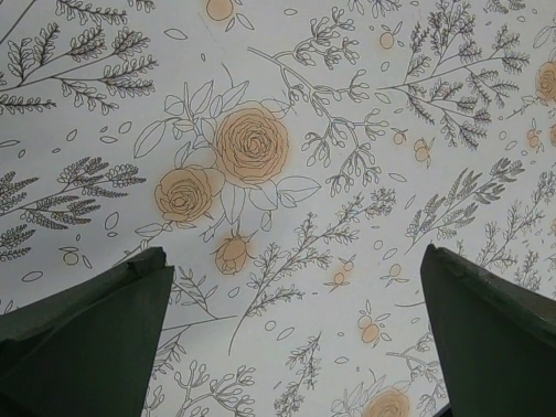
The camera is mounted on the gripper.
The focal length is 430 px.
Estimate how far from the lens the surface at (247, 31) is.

The camera is 20.3 cm from the surface at (247, 31).

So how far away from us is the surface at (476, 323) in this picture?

9.8 cm from the camera.

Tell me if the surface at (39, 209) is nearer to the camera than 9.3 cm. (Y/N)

N

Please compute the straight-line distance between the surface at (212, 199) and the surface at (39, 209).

Somewhere around 7.3 cm.

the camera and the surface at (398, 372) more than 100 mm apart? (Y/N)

Y

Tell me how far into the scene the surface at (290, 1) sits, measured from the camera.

20.8 cm, roughly.

